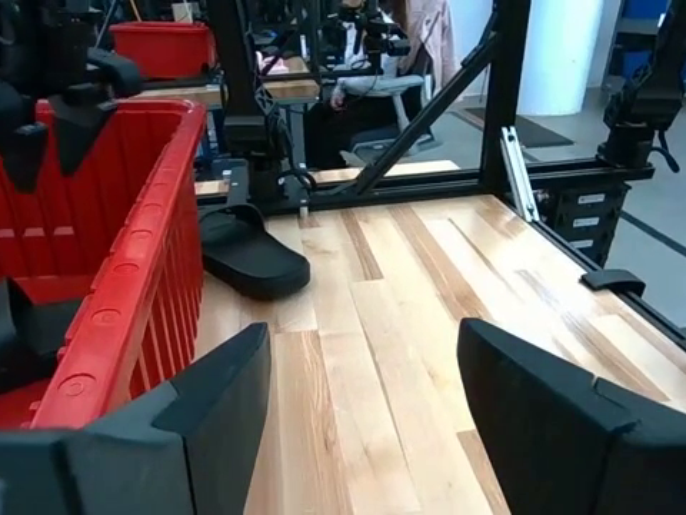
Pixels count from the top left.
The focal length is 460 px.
the spot at (x=46, y=405) camera range:
4.6 in
spatial distance the spot at (x=568, y=236) to the spot at (x=400, y=311):
20.2 in
the spot at (x=542, y=258) vs the spot at (x=400, y=311) farther:
the spot at (x=542, y=258)
farther one between the spot at (x=513, y=414) and the spot at (x=658, y=69):
the spot at (x=658, y=69)
the spot at (x=568, y=236) z distance from camera:
34.2 in
distance the spot at (x=46, y=405) to the spot at (x=53, y=268):
20.1 in
